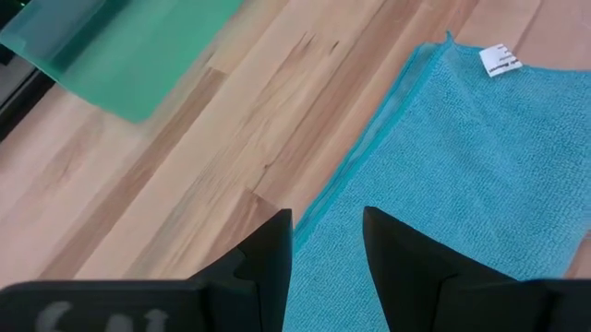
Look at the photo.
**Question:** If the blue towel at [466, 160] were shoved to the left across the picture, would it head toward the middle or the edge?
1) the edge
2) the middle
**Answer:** 2

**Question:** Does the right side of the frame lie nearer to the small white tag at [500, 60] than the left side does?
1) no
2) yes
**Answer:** 2

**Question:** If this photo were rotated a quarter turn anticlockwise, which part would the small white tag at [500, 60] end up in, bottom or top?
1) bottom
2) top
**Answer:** 2

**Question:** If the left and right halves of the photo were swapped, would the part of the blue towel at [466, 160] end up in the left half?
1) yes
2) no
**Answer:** 1

